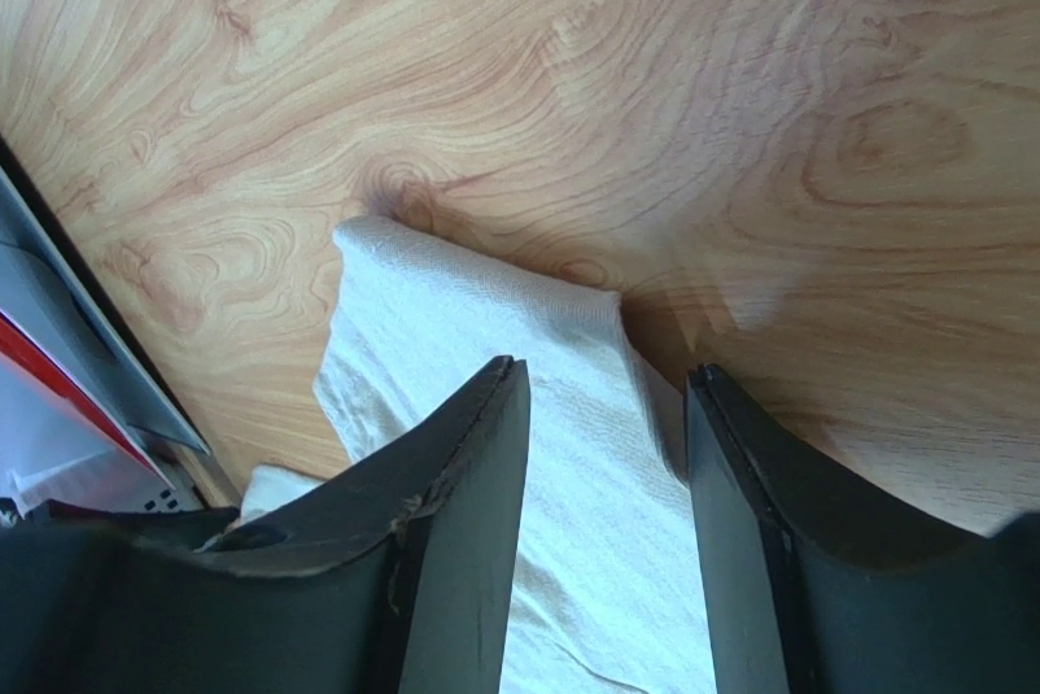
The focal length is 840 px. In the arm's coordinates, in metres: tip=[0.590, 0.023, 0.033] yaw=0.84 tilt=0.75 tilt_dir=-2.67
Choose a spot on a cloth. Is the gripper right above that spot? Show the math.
Cloth: at (607, 672)
Where the gripper would land: (621, 350)
Offset right in the image ~ -0.013 m
Offset up in the image ~ -0.141 m
Image right, in the arm's axes = (cos(yaw), sin(yaw)) = (cos(0.84), sin(0.84)) = (0.667, 0.745)
Image up, in the arm's axes = (-sin(yaw), cos(yaw)) = (-0.745, 0.667)
Move = offset right * image right + offset up * image up = -0.013 * (0.667, 0.745) + (-0.141) * (-0.745, 0.667) = (0.096, -0.104) m
Goal = tip + move = (0.590, 0.023) + (0.096, -0.104) = (0.686, -0.081) m
Distance to move = sqrt(0.096**2 + (-0.104)**2) = 0.142 m
Lined up (within 0.02 m)? 0.142 >= 0.02, so no
